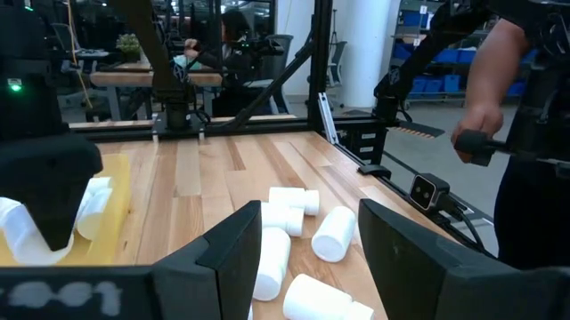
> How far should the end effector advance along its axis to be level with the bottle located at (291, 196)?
26.8cm
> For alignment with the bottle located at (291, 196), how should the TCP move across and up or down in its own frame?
left 0.5cm and down 12.8cm
